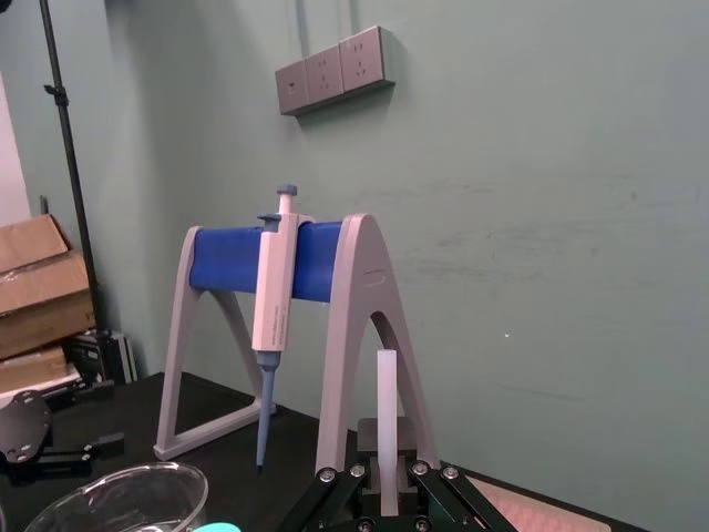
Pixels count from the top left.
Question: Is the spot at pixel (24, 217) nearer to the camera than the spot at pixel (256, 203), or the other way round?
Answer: The spot at pixel (256, 203)

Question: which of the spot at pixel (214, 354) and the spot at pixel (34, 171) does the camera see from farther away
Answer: The spot at pixel (34, 171)

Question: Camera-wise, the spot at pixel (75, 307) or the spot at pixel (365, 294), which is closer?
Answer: The spot at pixel (365, 294)

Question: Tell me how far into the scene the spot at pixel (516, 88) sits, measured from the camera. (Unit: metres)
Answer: 0.63 m

